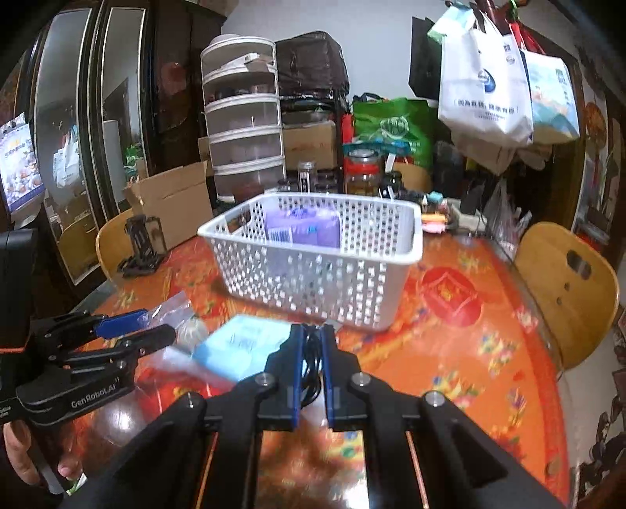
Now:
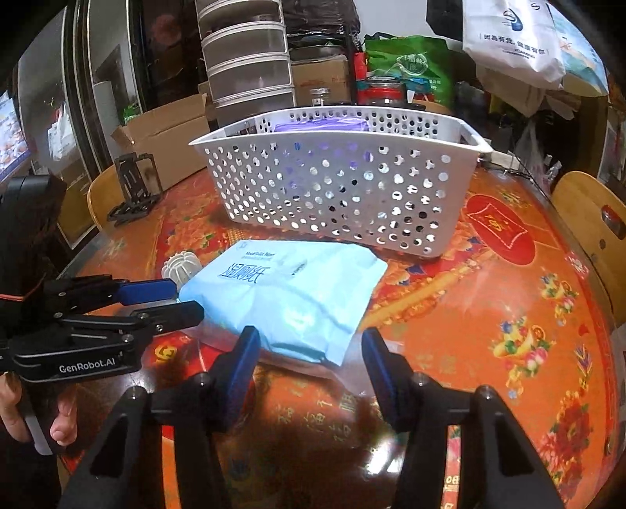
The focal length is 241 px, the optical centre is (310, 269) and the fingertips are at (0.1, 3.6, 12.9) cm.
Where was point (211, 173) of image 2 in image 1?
[215, 257]
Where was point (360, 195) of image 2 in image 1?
[323, 289]
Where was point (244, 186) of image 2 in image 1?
[241, 272]
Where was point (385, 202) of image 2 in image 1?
[342, 294]
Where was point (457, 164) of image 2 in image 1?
[391, 270]
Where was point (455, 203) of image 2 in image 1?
[393, 294]
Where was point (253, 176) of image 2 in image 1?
[248, 267]
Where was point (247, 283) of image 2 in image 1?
[245, 351]
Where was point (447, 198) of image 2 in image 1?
[385, 293]
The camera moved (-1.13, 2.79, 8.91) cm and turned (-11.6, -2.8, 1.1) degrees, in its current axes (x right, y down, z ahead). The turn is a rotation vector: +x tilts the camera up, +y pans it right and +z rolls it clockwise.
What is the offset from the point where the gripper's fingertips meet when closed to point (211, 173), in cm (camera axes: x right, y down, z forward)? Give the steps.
Same point in image 1: (215, 257)
Lens distortion: too large to triangulate
Depth ≈ 24.7 cm
Right of the camera ≈ -11.5 cm
Down from the camera ≈ -11.1 cm
Offset = (right, down, depth) − fingertips = (-11.5, -11.1, 24.7) − (0.1, 3.6, 12.9) = (-11.6, -14.7, 11.8) cm
Between the fingers? no
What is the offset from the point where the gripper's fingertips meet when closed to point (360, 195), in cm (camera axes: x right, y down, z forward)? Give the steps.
Same point in image 1: (323, 289)
Lens distortion: too large to triangulate
Depth ≈ 19.1 cm
Right of the camera ≈ 4.2 cm
Down from the camera ≈ -6.1 cm
Offset = (right, down, depth) − fingertips = (4.2, -6.1, 19.1) − (0.1, 3.6, 12.9) = (4.1, -9.7, 6.2) cm
Between the fingers? no
